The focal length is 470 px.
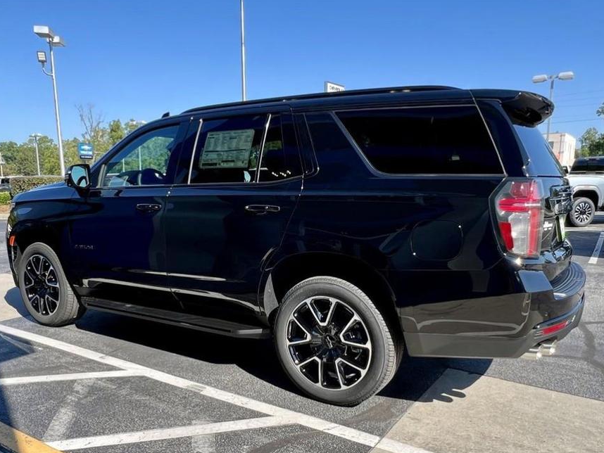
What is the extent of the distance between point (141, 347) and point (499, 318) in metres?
3.09

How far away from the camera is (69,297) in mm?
4534

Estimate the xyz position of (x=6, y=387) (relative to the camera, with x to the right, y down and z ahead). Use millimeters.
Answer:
(-2139, 1170, 3358)

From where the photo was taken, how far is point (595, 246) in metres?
9.53

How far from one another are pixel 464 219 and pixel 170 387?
2.36 meters

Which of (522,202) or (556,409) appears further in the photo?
(556,409)

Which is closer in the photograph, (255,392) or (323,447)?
(323,447)

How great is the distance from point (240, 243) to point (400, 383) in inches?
61.4

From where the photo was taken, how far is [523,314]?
2.50 meters

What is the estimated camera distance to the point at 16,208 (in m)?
4.86

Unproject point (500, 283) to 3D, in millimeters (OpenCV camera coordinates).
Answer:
(1066, 305, 2514)

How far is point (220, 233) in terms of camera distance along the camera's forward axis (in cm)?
338

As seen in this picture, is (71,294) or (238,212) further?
(71,294)

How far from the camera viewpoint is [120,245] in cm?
395

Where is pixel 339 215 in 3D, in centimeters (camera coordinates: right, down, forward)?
(23, -7, 291)

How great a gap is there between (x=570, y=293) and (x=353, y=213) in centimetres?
137

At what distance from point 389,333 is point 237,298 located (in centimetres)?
113

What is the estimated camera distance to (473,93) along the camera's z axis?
275 centimetres

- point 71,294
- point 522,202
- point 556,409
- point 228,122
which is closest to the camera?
point 522,202

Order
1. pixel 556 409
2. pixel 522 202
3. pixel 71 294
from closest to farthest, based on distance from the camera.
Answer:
pixel 522 202 → pixel 556 409 → pixel 71 294

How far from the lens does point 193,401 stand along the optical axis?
10.4 feet

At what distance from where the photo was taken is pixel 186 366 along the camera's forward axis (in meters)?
3.75

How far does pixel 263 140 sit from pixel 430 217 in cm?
137
